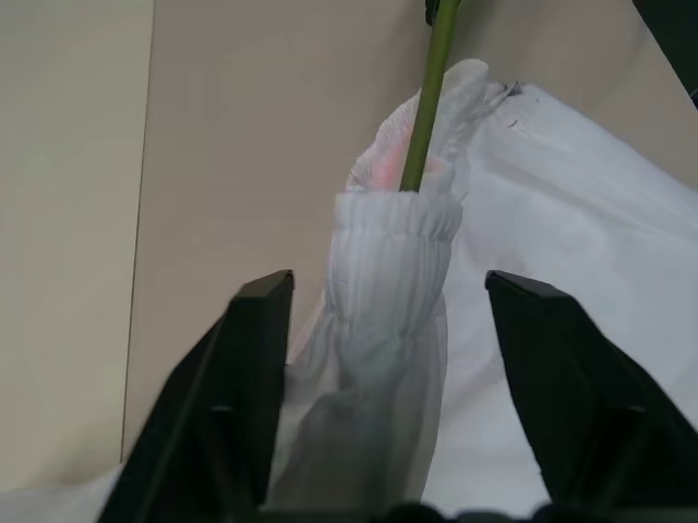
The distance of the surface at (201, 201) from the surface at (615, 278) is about 9.8 inches.
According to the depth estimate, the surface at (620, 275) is 8.5 inches from the camera.
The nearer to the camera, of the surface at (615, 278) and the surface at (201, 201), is the surface at (615, 278).
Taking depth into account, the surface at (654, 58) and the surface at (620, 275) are 5.8 inches apart.
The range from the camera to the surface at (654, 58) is 10.2 inches.
